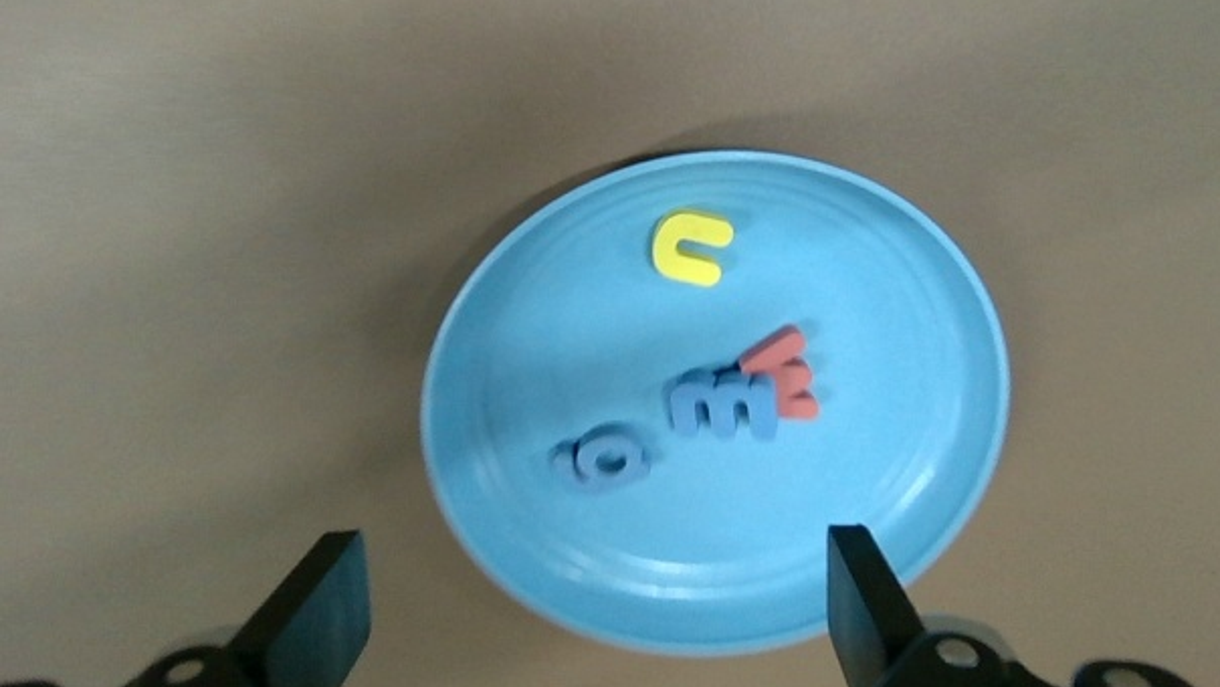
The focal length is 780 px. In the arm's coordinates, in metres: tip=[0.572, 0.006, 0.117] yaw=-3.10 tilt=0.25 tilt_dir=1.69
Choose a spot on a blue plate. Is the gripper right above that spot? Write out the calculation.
Blue plate: pixel (568, 340)
Spot straight below the gripper: (608, 311)
Gap right in the image ≈ -0.014 m
Gap up in the image ≈ -0.010 m
Image right, in the arm's axes = (cos(yaw), sin(yaw)) = (cos(-3.10), sin(-3.10)) = (-0.999, -0.042)
Image up, in the arm's axes = (-sin(yaw), cos(yaw)) = (0.042, -0.999)
Move = gap right × image right + gap up × image up = -0.014 × (-0.999, -0.042) + (-0.010) × (0.042, -0.999) = (0.014, 0.011) m
Goal = tip + move = (0.572, 0.006) + (0.014, 0.011) = (0.586, 0.017) m
Distance to move = √(0.014² + 0.011²) = 0.018 m
Lined up (within 0.02 m)? 0.018 < 0.02, so yes
